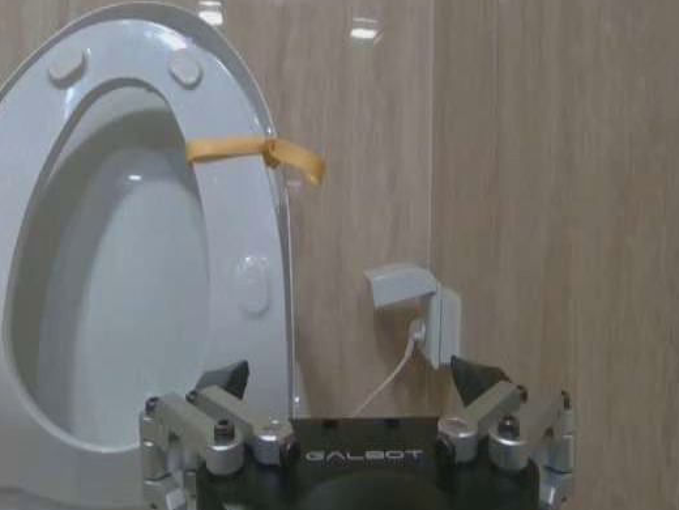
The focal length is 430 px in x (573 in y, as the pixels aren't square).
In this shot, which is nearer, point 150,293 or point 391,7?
point 150,293

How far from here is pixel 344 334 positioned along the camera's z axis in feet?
2.561

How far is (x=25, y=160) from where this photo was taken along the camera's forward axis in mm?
434

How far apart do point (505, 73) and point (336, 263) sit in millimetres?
371

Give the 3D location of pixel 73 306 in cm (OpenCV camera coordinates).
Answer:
(-30.6, 4.4, 47.7)

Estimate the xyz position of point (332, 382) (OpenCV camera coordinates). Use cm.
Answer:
(-1.4, 17.6, 78.3)

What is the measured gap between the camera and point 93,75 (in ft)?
1.518

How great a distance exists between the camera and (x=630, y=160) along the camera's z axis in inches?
15.10

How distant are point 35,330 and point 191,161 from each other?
0.687 ft

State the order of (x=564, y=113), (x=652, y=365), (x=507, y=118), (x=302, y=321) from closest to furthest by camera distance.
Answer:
(x=652, y=365)
(x=564, y=113)
(x=507, y=118)
(x=302, y=321)

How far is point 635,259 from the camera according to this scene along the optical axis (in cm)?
38.0

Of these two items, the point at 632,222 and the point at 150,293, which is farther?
the point at 150,293

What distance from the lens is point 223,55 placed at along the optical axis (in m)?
0.529

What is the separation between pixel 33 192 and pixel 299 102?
18.30 inches

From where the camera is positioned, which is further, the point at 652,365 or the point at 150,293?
the point at 150,293

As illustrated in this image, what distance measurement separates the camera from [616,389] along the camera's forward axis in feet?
1.331

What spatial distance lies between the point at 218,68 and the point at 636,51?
0.426 metres

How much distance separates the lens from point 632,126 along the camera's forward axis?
0.379 meters

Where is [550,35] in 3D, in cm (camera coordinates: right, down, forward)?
(25.3, -19.7, 49.8)

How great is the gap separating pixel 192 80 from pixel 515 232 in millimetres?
446

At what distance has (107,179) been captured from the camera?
0.500m

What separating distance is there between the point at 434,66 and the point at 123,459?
28.16 inches

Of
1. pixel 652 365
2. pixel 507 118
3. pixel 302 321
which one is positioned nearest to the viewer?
pixel 652 365
